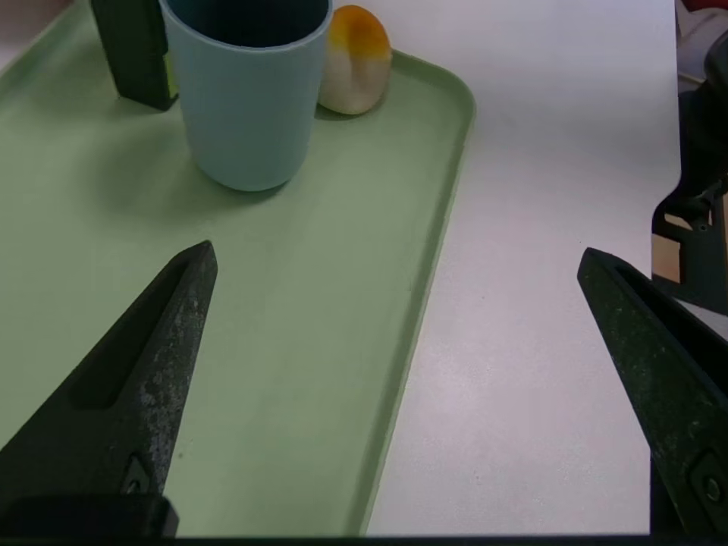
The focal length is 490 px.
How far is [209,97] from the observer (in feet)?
0.696

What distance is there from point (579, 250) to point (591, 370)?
0.079 metres

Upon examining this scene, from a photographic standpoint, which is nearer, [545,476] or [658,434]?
[658,434]

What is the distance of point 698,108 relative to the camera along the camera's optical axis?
0.404m

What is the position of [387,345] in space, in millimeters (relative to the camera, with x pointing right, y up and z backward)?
(12, -38, -255)

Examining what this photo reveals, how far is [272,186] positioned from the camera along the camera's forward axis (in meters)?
0.275

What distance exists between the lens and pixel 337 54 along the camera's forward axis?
0.290 meters

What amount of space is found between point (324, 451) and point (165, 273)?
0.487ft

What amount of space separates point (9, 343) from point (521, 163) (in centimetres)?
31.2

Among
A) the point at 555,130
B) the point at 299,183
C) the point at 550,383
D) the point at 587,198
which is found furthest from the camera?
the point at 555,130

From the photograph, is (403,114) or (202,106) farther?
(403,114)

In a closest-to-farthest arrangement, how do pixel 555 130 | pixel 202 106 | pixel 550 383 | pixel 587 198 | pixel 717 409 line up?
pixel 717 409 → pixel 202 106 → pixel 550 383 → pixel 587 198 → pixel 555 130

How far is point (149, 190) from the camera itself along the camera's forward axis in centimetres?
26.9

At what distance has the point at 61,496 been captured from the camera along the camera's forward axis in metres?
0.060

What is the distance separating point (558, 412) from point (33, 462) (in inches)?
9.73

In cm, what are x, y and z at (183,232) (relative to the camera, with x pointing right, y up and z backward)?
(-9.7, 2.2, -26.2)

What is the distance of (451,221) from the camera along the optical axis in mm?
301

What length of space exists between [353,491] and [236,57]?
0.190 meters

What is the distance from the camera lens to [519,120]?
1.161 feet

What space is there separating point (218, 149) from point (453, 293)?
14.8 centimetres

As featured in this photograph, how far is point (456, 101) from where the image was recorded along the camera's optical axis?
348 mm

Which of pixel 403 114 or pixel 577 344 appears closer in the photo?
pixel 577 344

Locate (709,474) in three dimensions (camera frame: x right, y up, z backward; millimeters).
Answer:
(56, -32, -78)
